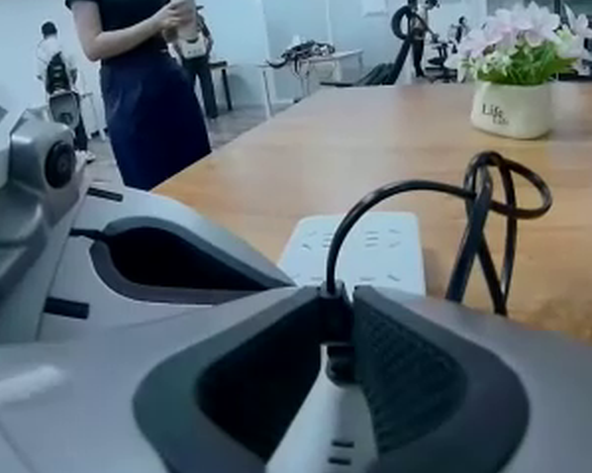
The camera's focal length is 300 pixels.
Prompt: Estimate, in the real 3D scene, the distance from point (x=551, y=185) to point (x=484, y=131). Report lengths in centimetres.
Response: 18.0 centimetres

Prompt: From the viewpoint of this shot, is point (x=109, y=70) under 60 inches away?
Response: yep

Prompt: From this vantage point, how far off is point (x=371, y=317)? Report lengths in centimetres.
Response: 10.2 centimetres

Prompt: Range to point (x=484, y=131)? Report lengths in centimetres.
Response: 38.2 centimetres

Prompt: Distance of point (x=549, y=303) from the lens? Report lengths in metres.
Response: 0.154 metres

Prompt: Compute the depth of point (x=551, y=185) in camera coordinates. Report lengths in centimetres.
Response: 24.3 centimetres

